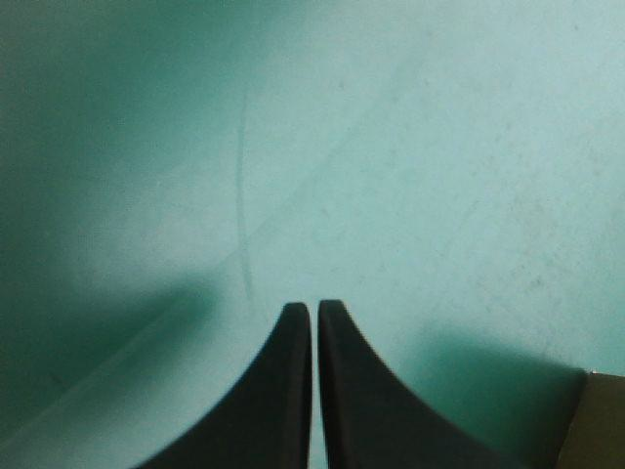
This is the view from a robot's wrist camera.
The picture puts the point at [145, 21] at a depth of 16.0 centimeters.
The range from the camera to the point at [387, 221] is 20.2 centimeters.
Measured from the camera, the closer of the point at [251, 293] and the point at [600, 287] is the point at [251, 293].
